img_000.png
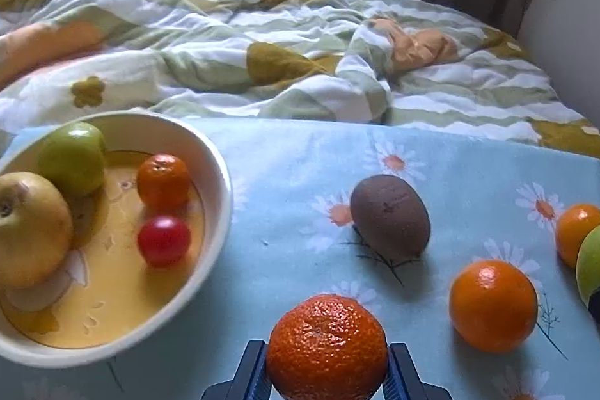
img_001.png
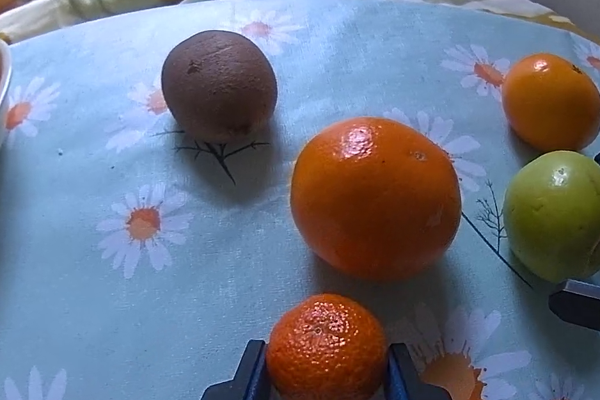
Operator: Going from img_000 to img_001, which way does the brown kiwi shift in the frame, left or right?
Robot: Left.
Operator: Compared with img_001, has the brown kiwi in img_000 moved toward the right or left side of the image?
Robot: Right.
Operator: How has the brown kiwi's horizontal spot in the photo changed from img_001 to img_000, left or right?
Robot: Right.
